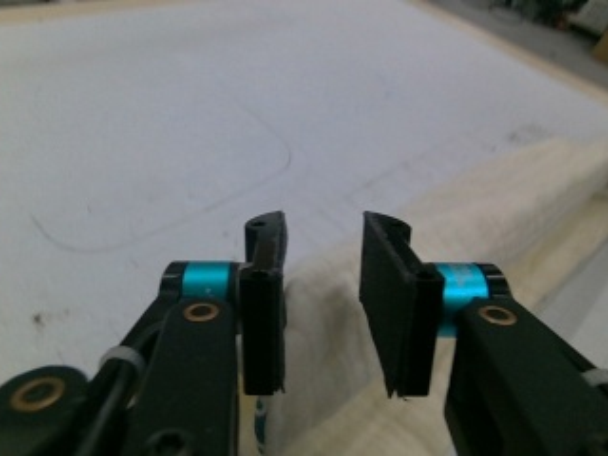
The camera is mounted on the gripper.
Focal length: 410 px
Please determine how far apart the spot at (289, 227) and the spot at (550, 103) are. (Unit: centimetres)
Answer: 31.4 cm
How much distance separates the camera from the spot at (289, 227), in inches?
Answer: 8.3 in
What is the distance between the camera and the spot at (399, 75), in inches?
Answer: 14.3 in
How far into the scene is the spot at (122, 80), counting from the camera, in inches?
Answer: 10.6 in
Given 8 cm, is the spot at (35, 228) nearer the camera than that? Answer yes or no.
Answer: No
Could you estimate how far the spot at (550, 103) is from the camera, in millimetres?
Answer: 388 mm
